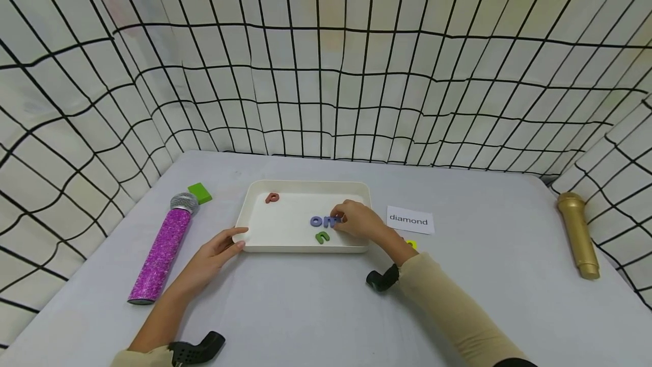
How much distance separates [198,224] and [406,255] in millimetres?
414

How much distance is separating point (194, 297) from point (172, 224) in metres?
0.162

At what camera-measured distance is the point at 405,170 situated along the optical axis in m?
0.678

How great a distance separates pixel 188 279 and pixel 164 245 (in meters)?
0.118

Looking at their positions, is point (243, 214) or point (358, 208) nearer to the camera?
point (358, 208)

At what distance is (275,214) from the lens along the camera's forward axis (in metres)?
0.539

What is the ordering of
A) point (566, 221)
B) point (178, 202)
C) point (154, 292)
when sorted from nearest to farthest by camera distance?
point (154, 292) < point (178, 202) < point (566, 221)

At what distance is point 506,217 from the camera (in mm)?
560

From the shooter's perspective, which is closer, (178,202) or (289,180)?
(178,202)

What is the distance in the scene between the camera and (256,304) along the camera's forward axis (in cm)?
40.6

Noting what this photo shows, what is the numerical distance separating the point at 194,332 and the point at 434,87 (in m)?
0.664

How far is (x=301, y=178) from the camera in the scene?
0.617m

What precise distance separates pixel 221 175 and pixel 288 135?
0.672 feet

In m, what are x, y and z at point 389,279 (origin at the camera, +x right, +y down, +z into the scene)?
(0.086, 0.177, 0.409)

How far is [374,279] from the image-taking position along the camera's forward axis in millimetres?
421

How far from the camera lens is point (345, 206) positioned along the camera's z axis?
469mm

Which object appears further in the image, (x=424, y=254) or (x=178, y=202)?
(x=178, y=202)

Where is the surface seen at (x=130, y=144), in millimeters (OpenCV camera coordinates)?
(-426, -89, 511)

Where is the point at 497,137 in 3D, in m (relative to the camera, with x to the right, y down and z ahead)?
(0.409, -0.128, 0.632)

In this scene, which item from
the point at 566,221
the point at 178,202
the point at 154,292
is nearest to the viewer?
the point at 154,292

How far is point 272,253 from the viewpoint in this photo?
46.8cm

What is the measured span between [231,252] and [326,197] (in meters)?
0.246

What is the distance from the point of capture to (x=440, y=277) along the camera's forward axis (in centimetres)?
34.9
